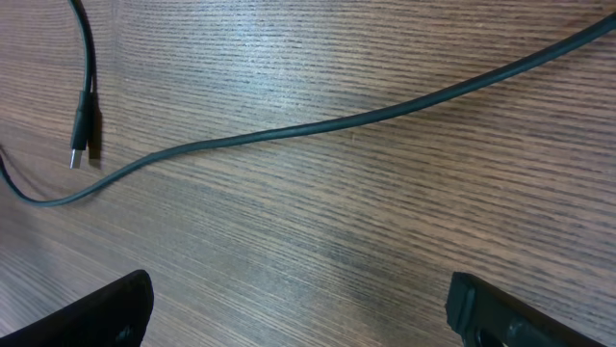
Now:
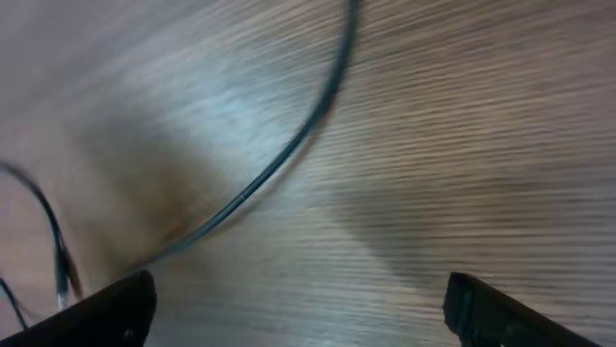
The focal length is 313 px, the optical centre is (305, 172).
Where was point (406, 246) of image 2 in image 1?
out of view
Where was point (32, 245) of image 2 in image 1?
[46, 79]
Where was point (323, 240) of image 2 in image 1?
[523, 185]
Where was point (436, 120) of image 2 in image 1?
out of view
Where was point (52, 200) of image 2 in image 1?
[97, 29]
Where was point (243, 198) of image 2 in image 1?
[418, 97]
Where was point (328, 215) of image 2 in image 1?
[551, 155]
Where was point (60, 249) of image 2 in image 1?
[89, 93]
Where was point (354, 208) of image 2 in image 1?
[602, 156]
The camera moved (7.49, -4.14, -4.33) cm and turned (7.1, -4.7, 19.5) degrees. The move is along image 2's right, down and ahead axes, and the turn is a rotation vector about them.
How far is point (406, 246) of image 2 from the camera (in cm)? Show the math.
Match in image 1: out of view, so can't triangulate
Depth: about 12.8 cm
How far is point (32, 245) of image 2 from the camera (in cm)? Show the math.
Match in image 1: (46, 79)
Lens distortion: small
With the camera's turn undone = (46, 79) rotated by (-7.1, 4.7, -19.5) degrees = (80, 204)
Shift in x = 80 - 32 = 48 px
Pixels from centre = 80 - 305 = -225 px
Depth = (focal length * move right - pixels from centre * move ahead) / shift = (313 * 7.49 - (-225) * (-4.33)) / 48 = (2344.37 - 974.25) / 48 = 1370.12 / 48 = 28.5 cm
